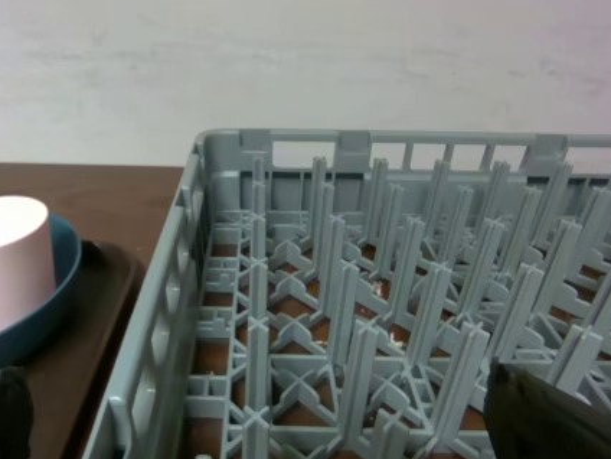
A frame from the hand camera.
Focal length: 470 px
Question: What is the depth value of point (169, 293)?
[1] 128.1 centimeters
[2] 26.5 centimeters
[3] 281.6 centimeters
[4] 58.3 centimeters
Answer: [2]

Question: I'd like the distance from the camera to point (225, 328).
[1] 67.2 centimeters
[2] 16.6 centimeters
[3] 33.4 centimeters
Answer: [3]

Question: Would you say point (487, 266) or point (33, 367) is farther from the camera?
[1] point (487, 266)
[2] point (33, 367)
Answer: [1]

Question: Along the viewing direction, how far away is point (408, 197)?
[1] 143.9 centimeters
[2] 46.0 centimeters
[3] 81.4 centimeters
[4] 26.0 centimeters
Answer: [2]

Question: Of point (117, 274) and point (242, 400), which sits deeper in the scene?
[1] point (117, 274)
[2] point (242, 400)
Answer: [1]

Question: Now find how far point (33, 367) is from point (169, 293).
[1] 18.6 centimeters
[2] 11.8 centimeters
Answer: [2]

